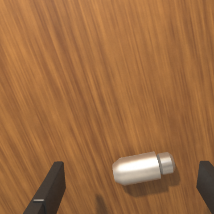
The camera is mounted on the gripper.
Question: In a straight line, how far is the plug at column 142, row 167 from the fingertips? Measure in millimetres. Leave out the unit.
Answer: 28

